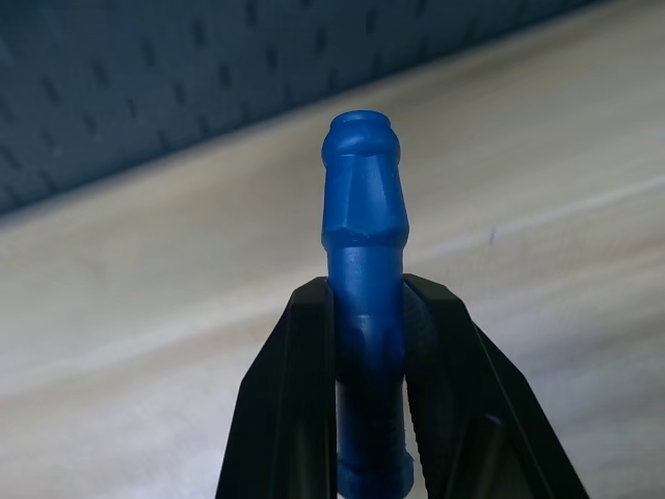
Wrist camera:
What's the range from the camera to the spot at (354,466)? 0.087 metres
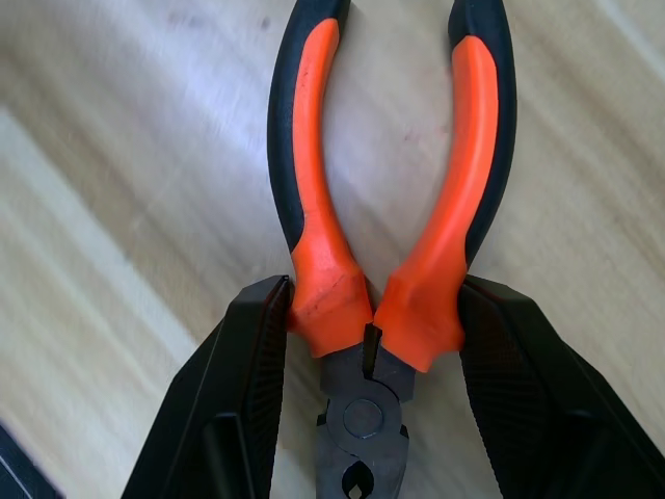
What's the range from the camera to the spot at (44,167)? 0.110 metres
